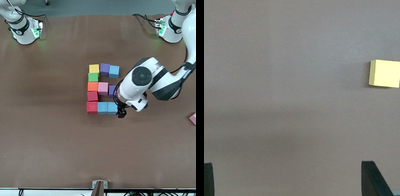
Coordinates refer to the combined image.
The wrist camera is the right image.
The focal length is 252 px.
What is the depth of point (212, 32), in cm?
67.8
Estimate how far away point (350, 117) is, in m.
0.661
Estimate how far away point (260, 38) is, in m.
0.670
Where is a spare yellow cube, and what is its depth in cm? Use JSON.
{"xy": [385, 74], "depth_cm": 59.8}
